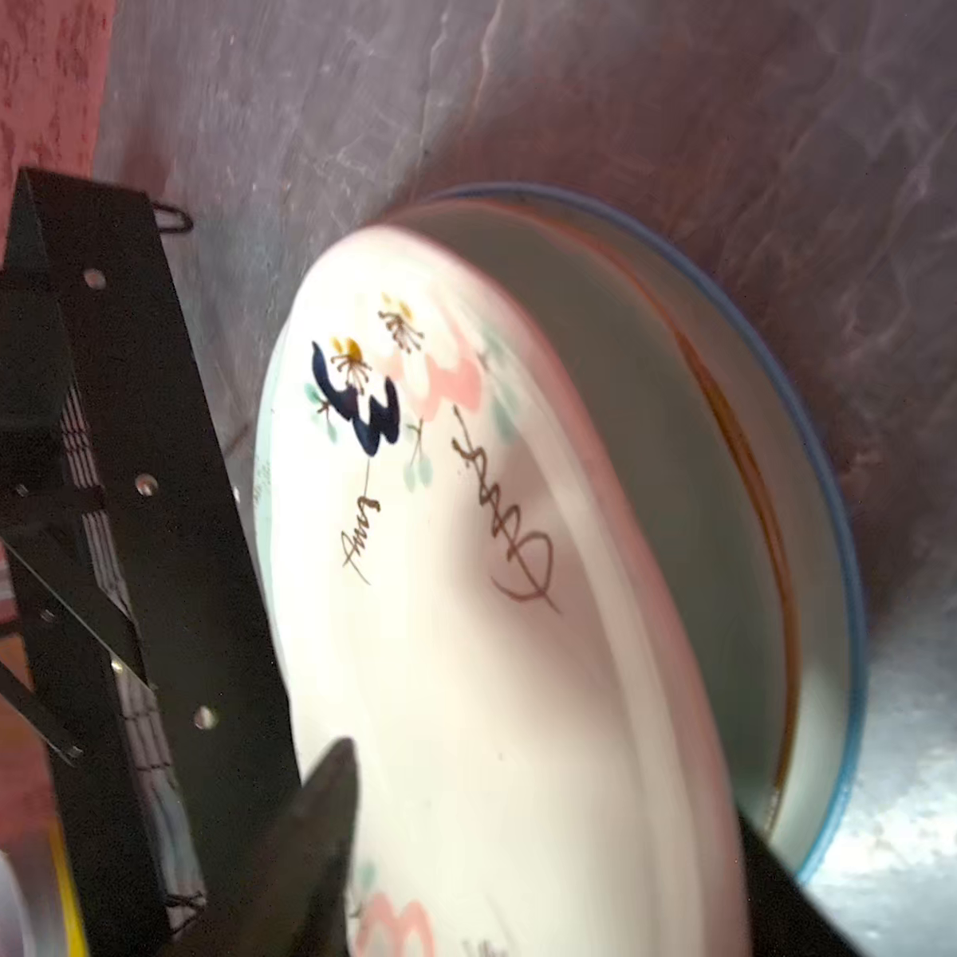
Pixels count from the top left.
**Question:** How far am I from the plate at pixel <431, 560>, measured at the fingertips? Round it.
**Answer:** 0.05 m

